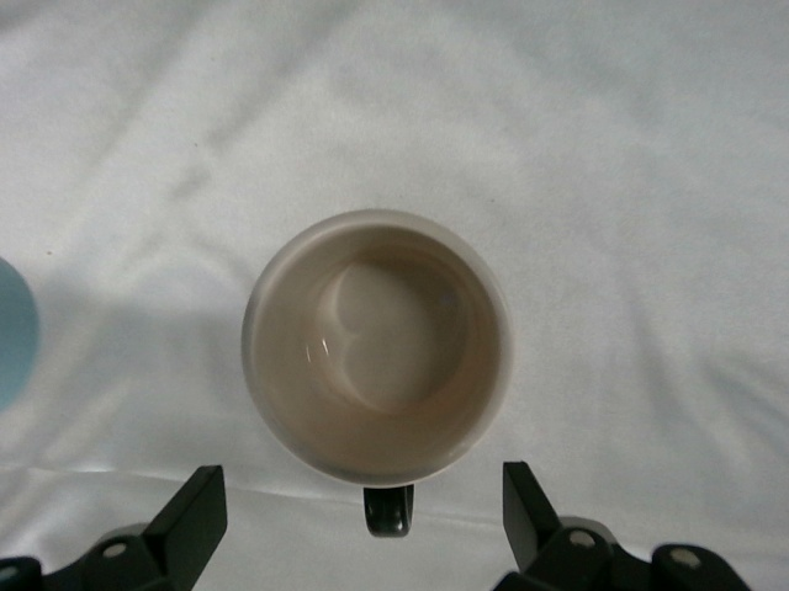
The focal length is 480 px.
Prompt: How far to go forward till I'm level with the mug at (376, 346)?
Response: about 9.2 cm

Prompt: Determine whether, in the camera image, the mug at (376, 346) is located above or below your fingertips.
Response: above

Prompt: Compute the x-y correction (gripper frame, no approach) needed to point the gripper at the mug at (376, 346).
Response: 0.1 cm to the right, 2.3 cm up

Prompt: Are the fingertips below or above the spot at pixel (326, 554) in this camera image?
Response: above

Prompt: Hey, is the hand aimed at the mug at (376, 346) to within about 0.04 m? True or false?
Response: true

